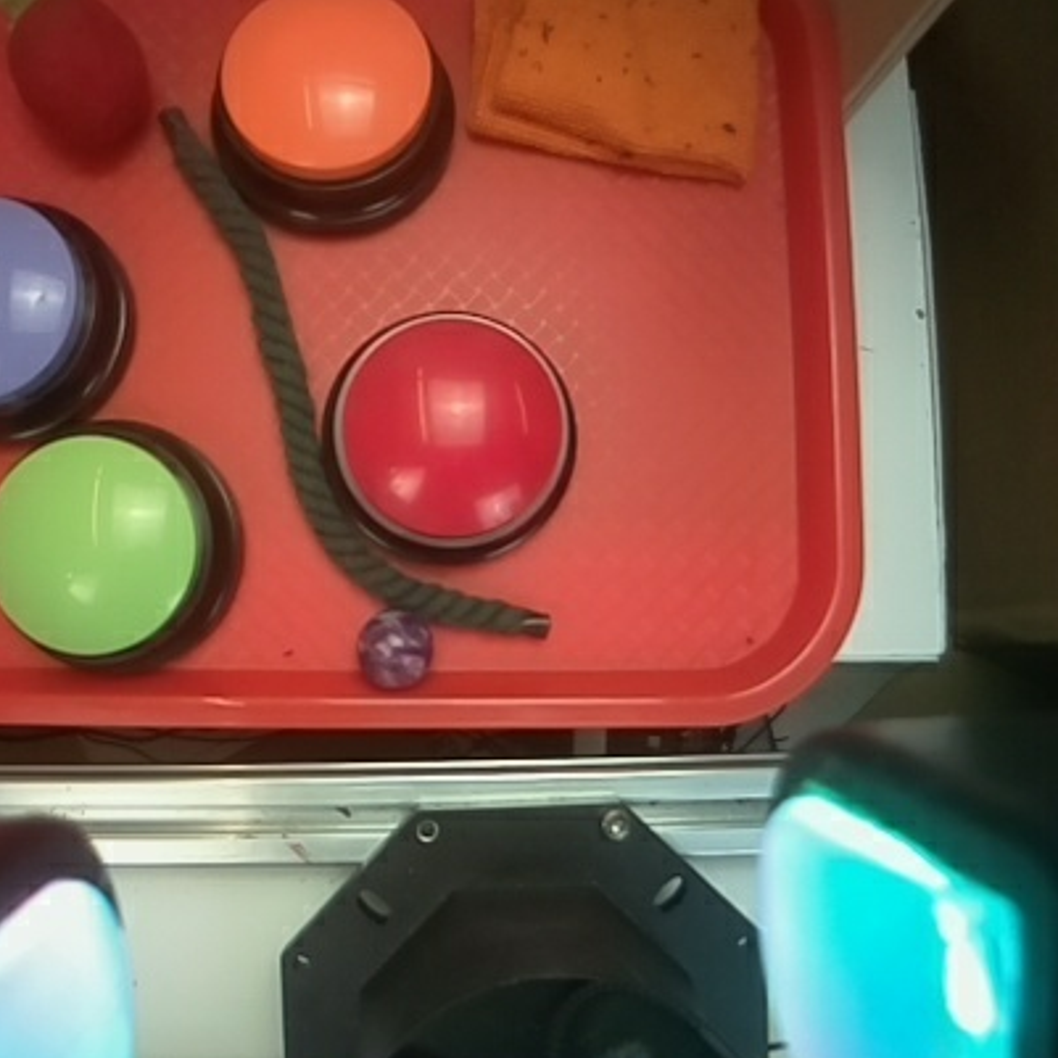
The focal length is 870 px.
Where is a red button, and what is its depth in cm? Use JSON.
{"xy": [449, 428], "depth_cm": 27.7}
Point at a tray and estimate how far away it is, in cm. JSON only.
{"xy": [705, 391], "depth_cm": 31.0}
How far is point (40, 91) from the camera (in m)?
0.280
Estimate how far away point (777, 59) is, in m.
0.315
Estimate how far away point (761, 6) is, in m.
0.313
